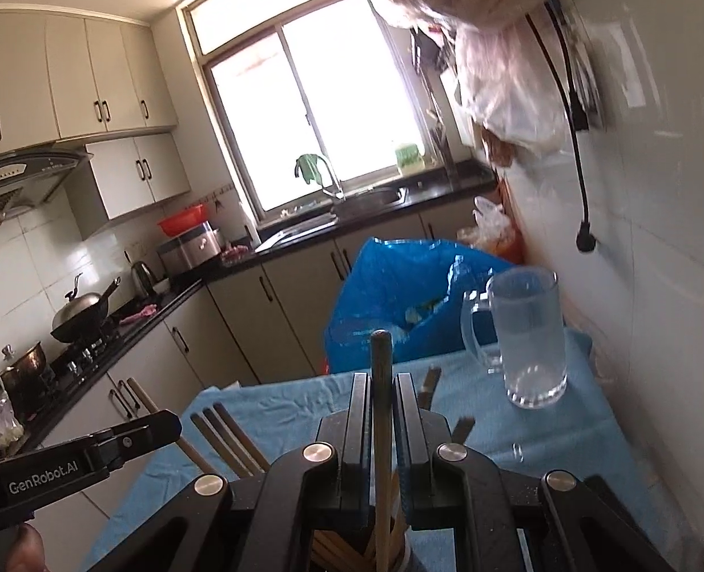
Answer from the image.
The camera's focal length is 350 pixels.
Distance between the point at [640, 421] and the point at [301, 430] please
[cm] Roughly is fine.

Around 55 centimetres, point to point.

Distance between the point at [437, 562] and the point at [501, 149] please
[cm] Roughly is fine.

Around 93 centimetres, point to point.

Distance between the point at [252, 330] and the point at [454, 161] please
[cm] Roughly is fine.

Around 137 centimetres, point to point.

